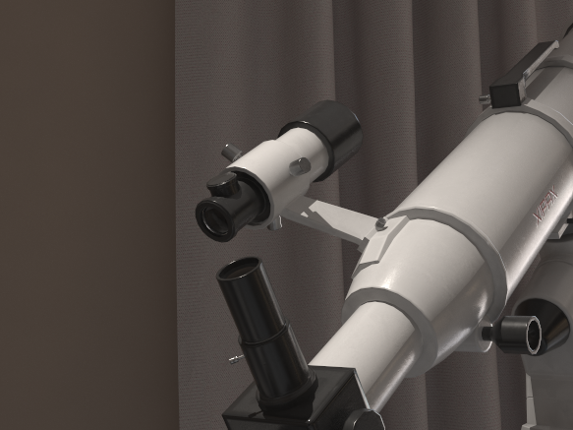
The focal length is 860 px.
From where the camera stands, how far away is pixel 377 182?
4.27ft

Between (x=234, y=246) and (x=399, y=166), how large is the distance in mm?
267

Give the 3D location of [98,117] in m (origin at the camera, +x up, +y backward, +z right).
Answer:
(0.15, -1.38, -0.28)

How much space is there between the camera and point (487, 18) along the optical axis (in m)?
1.41

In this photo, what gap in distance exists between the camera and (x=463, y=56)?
130cm

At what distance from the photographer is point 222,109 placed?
130 centimetres

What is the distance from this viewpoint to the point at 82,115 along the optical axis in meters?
1.37

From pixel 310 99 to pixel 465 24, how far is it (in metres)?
0.27

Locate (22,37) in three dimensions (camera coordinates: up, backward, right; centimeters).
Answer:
(26, -136, -38)

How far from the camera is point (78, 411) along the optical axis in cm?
135

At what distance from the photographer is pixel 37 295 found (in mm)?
1350

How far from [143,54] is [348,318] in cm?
95

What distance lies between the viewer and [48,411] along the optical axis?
1346 mm

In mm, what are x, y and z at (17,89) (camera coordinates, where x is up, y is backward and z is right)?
(186, -1359, -387)

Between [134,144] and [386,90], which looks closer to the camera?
[386,90]

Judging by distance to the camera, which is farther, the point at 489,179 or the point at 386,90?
the point at 386,90

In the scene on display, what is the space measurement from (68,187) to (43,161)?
50mm

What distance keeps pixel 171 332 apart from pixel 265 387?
3.18 ft

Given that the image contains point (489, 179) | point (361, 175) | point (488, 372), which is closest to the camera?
point (489, 179)

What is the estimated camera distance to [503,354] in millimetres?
1368

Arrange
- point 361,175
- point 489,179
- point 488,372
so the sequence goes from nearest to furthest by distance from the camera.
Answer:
point 489,179 → point 488,372 → point 361,175

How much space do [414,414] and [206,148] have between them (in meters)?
0.49
